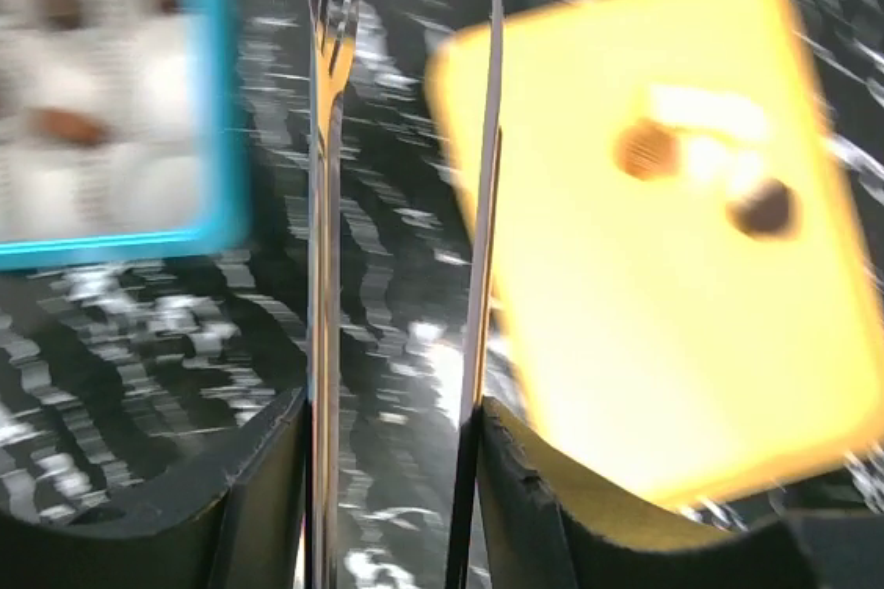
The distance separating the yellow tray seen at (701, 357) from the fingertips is 29 cm.
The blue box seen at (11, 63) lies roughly 34 cm from the fingertips.
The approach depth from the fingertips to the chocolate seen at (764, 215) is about 20 cm.
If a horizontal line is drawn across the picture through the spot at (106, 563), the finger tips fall above it.
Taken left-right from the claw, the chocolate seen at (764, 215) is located 22 cm to the right.
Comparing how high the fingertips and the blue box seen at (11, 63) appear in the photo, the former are lower.
